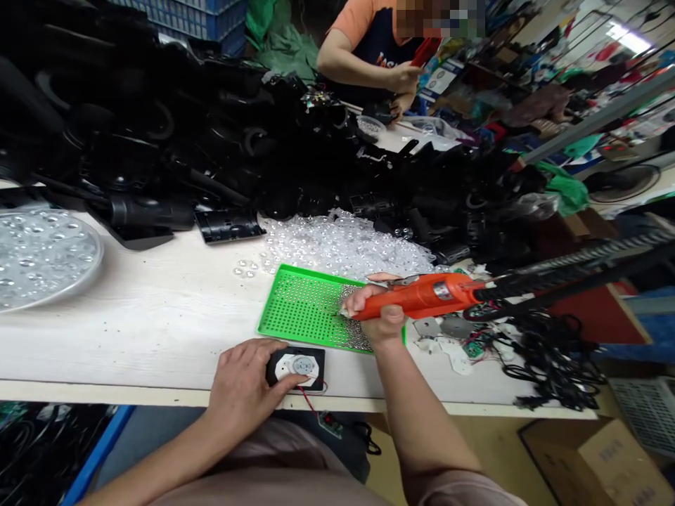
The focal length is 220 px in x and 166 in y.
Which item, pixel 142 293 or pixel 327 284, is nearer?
pixel 142 293

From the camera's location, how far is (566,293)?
25.14 inches

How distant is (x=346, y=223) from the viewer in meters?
0.448

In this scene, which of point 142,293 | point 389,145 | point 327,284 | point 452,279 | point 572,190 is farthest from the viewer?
point 572,190

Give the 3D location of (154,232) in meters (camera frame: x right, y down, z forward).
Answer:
(-0.288, -0.043, 0.313)

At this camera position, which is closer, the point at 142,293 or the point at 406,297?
the point at 406,297

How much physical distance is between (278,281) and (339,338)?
0.159 m

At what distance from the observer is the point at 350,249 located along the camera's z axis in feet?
1.392

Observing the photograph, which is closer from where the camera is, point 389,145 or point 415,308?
point 415,308

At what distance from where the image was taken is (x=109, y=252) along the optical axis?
0.951 ft

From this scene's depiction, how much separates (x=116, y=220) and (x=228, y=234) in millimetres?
163

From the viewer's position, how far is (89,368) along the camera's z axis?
0.737 feet

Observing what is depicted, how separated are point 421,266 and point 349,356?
0.282m

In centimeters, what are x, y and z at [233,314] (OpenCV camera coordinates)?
(-16.2, 12.8, 32.6)

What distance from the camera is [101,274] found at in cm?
27.5

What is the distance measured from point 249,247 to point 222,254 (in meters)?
0.051

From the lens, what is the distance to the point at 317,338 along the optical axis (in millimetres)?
354

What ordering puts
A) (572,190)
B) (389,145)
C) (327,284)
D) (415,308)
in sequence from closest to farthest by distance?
(415,308), (327,284), (389,145), (572,190)

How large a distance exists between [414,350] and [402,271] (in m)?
0.194

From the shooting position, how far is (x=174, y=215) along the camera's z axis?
0.323 metres

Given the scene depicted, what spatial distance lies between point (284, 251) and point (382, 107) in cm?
82.9

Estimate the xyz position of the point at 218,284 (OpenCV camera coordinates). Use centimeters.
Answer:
(-19.8, 6.9, 34.3)

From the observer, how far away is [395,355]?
28.3 centimetres
